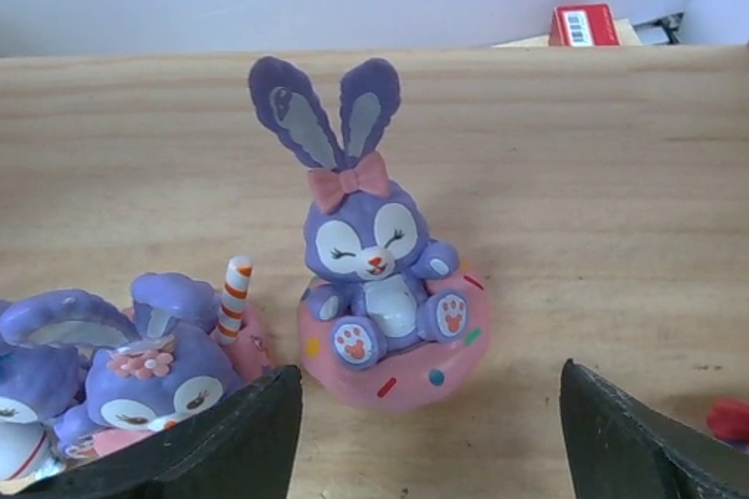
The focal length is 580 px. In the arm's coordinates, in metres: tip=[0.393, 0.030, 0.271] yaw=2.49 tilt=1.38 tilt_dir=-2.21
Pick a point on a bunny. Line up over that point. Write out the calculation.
Bunny: at (159, 370)
Going straight down, the gripper lands at: (438, 411)
Gap right in the picture ≈ -0.063 m
Gap up in the picture ≈ -0.004 m
Picture right, in the arm's axes = (cos(yaw), sin(yaw)) = (cos(2.49), sin(2.49)) = (-0.795, 0.606)
Picture up, in the arm's axes = (-sin(yaw), cos(yaw)) = (-0.606, -0.795)
Move = gap right * picture right + gap up * picture up = -0.063 * (-0.795, 0.606) + (-0.004) * (-0.606, -0.795) = (0.053, -0.035) m
Target = tip + move = (0.393, 0.030) + (0.053, -0.035) = (0.446, -0.005) m
Length of the move = sqrt(0.053^2 + (-0.035)^2) = 0.064 m
Lined up already (within 0.02 m)? 0.064 >= 0.02, so no
